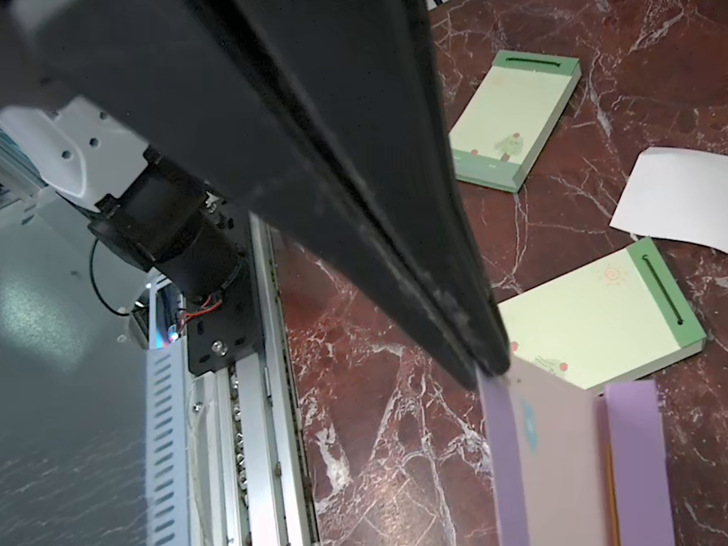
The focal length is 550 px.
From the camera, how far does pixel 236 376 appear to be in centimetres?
52.1

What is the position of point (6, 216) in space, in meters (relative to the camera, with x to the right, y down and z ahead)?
(-0.440, -0.059, 0.851)

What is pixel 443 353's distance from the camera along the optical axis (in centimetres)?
9.6

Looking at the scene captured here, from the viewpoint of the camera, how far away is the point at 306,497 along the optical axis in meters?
0.436

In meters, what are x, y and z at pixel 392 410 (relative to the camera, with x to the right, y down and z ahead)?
(0.024, 0.101, 0.430)

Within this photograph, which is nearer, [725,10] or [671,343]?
[671,343]

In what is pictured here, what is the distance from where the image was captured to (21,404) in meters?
0.629

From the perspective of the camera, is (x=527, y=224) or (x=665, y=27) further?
(x=665, y=27)

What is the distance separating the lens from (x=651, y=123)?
46.2cm

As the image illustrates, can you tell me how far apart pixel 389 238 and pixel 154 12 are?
38mm

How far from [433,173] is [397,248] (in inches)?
0.51

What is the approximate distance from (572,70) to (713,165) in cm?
17.0

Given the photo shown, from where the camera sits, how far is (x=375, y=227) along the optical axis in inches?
3.45

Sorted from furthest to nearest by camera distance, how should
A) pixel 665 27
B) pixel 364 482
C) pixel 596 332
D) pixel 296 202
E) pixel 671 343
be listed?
pixel 665 27
pixel 364 482
pixel 596 332
pixel 671 343
pixel 296 202

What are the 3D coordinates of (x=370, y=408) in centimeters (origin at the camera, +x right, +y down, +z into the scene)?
(0.7, 10.1, 44.0)

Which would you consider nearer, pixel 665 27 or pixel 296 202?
pixel 296 202

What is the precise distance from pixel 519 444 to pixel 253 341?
0.445 meters

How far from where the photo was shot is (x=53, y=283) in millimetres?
721

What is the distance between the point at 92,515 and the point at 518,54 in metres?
0.552

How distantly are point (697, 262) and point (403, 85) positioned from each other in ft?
1.259

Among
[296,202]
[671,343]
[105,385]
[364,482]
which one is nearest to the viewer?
[296,202]

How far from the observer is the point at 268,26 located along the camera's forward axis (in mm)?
75

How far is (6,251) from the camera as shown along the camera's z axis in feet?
2.635
